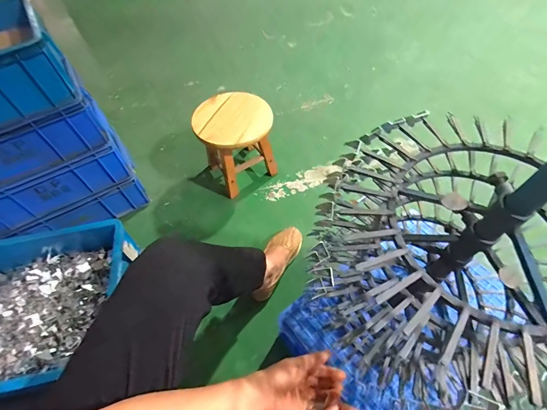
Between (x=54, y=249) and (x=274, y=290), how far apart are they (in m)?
0.55

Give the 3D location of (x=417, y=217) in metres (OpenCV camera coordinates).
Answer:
(0.251, 0.022, 0.521)

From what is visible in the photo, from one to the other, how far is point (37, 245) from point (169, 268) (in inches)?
17.10

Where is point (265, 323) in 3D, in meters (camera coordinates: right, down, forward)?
(-0.022, 0.319, 0.800)

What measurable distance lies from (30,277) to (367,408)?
2.481 ft

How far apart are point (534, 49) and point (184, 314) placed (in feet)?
5.29

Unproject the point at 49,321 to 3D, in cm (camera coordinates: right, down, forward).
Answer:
(-46.0, 23.8, 61.1)

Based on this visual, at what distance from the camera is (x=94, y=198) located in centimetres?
90.2

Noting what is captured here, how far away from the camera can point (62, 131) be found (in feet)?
2.36

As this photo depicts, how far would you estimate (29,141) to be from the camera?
0.70 m

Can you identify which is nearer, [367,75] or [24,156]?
[24,156]

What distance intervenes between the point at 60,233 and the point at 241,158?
65.2 cm

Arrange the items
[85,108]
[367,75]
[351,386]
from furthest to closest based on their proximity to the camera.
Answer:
[367,75] > [85,108] > [351,386]

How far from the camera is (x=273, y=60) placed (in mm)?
1386

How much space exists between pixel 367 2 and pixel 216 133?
4.643ft

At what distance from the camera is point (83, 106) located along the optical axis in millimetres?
693

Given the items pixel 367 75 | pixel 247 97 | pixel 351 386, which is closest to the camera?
pixel 351 386

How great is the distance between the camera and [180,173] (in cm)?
134.4

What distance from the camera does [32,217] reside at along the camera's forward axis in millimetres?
831

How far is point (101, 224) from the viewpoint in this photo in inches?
25.66

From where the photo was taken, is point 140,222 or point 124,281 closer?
point 124,281

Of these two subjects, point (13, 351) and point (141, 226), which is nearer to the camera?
point (13, 351)

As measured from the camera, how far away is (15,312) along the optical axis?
0.62m
